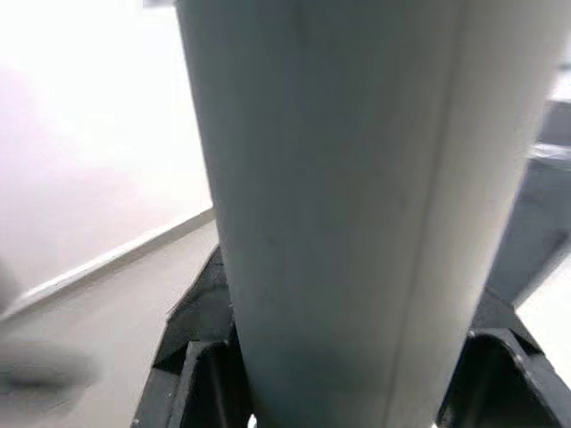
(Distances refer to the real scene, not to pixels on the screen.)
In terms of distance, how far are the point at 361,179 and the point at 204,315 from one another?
4.0 centimetres

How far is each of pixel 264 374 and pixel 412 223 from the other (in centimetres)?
3.5

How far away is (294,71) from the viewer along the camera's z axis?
0.123 ft

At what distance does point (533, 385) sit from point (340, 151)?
4.9 cm

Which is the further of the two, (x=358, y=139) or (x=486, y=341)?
(x=486, y=341)

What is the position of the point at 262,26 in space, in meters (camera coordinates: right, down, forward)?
(-0.003, -0.019, 0.037)

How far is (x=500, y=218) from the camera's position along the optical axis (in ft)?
0.162

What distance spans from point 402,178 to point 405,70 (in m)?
0.012

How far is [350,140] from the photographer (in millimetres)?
40

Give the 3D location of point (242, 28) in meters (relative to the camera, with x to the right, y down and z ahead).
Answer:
(-0.005, -0.019, 0.038)

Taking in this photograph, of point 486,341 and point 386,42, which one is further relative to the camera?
point 486,341

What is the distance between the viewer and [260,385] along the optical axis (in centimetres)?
6.1

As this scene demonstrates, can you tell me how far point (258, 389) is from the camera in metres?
0.062

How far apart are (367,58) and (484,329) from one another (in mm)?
52

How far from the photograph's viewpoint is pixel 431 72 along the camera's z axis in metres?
0.036

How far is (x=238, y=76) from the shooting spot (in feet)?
0.134

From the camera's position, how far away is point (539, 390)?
55mm

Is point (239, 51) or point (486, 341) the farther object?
point (486, 341)

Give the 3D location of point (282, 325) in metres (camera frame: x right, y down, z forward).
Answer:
(-0.001, 0.017, 0.053)

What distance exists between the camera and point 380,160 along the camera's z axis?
0.132ft
